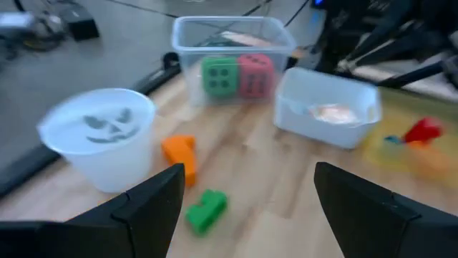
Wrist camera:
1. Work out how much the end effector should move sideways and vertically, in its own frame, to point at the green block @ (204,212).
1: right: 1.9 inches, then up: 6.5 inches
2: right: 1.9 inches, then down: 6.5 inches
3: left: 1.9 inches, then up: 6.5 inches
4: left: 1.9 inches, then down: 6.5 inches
4
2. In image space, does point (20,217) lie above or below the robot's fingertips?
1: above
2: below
2
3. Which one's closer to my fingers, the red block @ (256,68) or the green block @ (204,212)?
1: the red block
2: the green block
2
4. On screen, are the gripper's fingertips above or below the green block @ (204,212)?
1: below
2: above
2
